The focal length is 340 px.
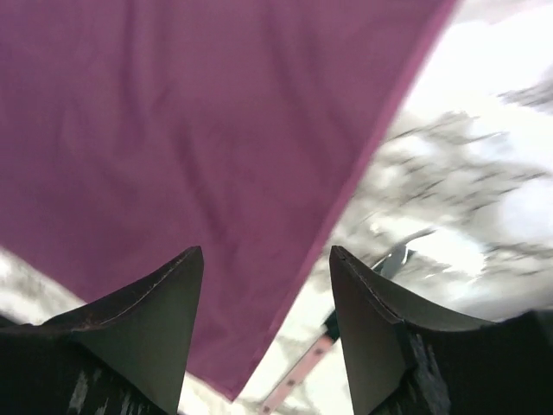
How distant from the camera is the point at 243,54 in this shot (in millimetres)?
224

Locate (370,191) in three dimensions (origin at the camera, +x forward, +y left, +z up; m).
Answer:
(0.228, -0.061, 0.012)

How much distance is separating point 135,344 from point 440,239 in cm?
20.3

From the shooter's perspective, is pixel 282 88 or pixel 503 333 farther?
pixel 282 88

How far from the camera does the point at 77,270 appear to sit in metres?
0.342

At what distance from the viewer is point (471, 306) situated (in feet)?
0.762

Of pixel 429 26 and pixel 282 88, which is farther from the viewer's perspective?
pixel 282 88

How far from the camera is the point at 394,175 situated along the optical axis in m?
0.220

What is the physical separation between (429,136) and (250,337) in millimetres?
219

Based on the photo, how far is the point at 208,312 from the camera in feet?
1.003

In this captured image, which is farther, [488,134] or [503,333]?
[488,134]

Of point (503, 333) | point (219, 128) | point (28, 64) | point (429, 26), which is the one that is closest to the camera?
point (503, 333)

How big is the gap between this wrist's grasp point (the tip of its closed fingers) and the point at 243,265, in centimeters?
13.4

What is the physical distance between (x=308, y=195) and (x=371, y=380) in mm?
167

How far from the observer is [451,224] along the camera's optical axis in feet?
0.719

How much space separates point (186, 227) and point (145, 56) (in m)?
0.134

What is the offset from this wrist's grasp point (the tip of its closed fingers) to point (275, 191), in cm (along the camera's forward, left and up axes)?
(10.0, -0.3, 3.3)

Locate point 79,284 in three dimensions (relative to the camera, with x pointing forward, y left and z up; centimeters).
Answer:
(34.7, 20.6, -7.7)

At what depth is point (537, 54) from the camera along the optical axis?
0.586 ft

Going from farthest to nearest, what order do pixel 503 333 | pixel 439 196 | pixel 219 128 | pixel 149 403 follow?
pixel 219 128 → pixel 439 196 → pixel 149 403 → pixel 503 333

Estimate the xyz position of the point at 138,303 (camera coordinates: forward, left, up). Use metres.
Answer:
(0.085, 0.035, -0.024)

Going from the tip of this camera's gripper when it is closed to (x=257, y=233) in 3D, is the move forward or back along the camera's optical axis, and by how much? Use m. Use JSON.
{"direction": "forward", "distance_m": 0.115}

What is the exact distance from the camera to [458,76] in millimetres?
192

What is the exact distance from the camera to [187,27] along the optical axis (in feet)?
0.753

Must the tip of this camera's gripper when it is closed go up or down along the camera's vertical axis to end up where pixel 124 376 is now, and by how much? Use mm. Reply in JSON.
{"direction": "down", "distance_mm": 17}

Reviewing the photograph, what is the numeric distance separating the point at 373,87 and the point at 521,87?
0.079m

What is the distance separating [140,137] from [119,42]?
0.226ft
